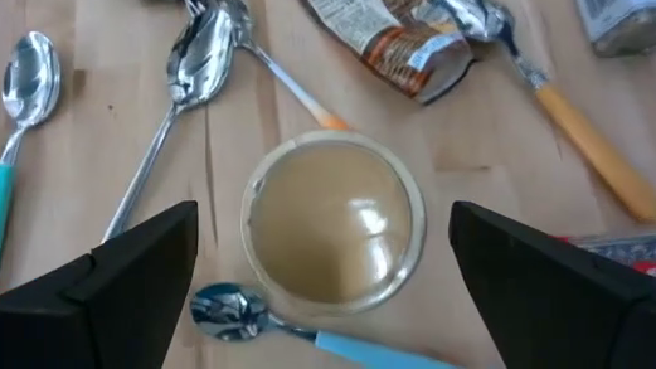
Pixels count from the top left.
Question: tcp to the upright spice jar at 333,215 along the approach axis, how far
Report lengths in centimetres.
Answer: 1.6

